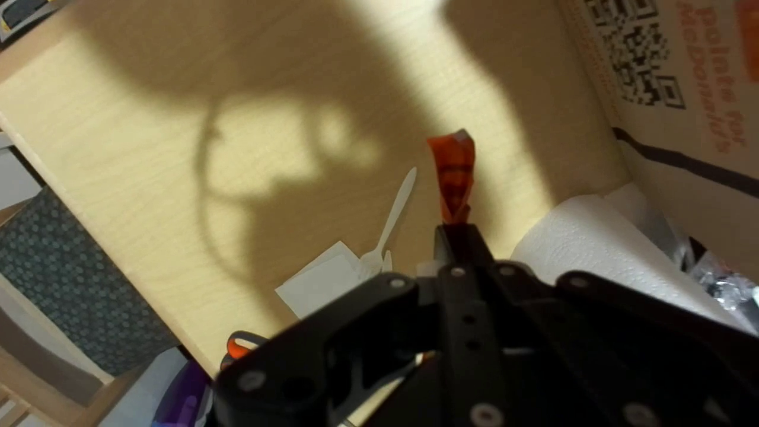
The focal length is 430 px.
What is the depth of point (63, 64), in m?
0.40
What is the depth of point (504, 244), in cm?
45.0
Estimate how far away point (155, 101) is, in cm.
41.2
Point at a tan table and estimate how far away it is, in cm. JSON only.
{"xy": [255, 143], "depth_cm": 42.3}
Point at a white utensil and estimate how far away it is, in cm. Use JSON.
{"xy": [398, 209], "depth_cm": 44.0}
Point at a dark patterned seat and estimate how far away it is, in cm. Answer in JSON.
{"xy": [77, 266], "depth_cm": 83.4}
